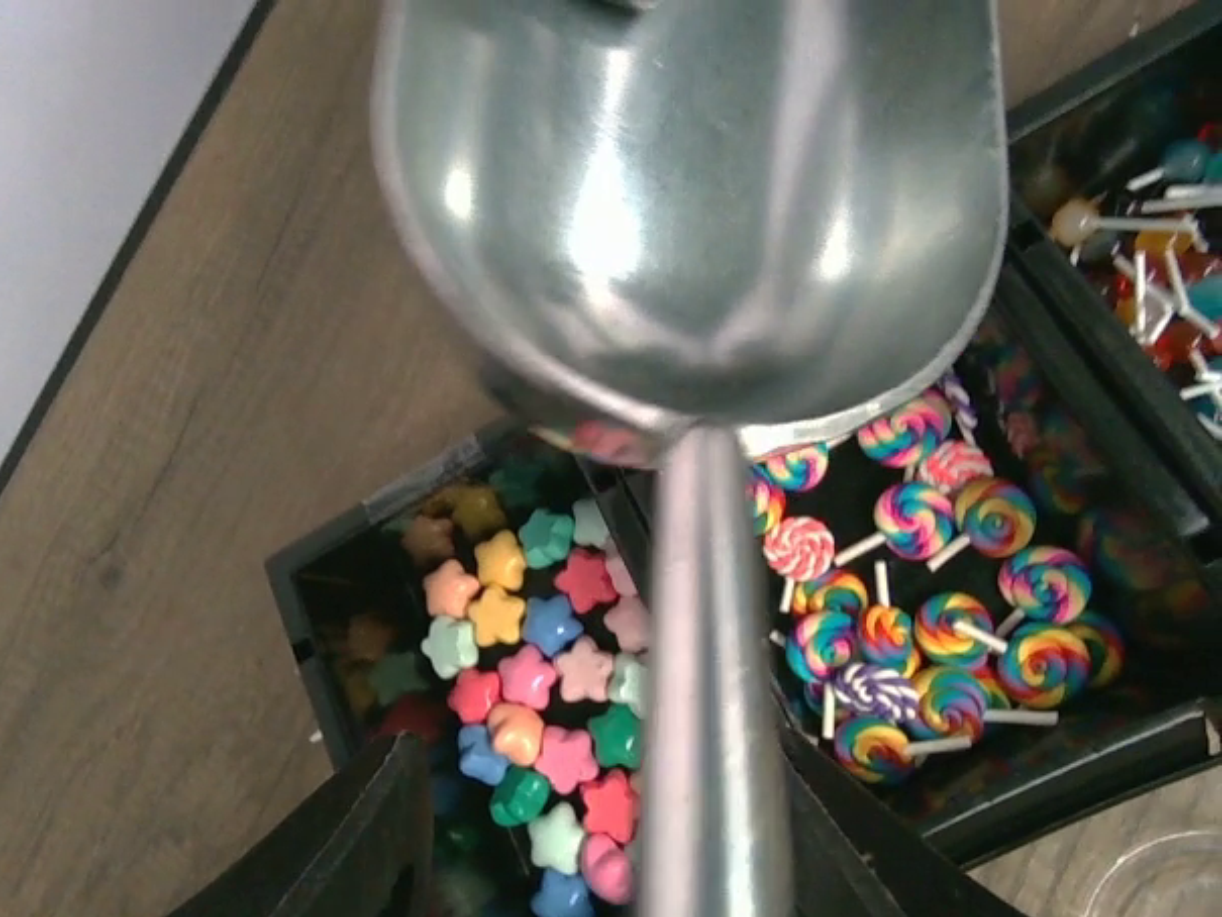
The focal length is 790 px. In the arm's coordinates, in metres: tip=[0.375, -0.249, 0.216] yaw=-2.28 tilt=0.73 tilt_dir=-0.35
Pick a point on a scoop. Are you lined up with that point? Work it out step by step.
Scoop: pixel (703, 227)
Spot straight below the gripper: (756, 715)
Error right in the image: about 0.019 m, ignoring height (the point only appears left of the landing spot because of the viewpoint)
Error up in the image: about 0.062 m
Image right, in the arm's axes = (cos(yaw), sin(yaw)) = (cos(-2.28), sin(-2.28)) = (-0.651, -0.759)
Image up, in the arm's axes = (-sin(yaw), cos(yaw)) = (0.759, -0.651)
Move = error right * image right + error up * image up = 0.019 * (-0.651, -0.759) + 0.062 * (0.759, -0.651) = (0.035, -0.055) m
Goal = tip + move = (0.375, -0.249) + (0.035, -0.055) = (0.410, -0.304) m
Distance to move = sqrt(0.035^2 + (-0.055)^2) = 0.065 m
Lined up (within 0.02 m)? 0.065 >= 0.02, so no
